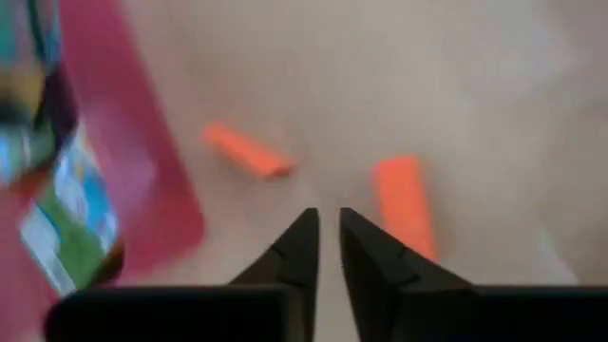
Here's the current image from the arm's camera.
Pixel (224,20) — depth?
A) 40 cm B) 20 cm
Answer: B
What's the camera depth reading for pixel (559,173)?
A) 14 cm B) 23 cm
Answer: A
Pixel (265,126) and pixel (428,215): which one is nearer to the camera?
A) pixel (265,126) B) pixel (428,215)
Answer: B
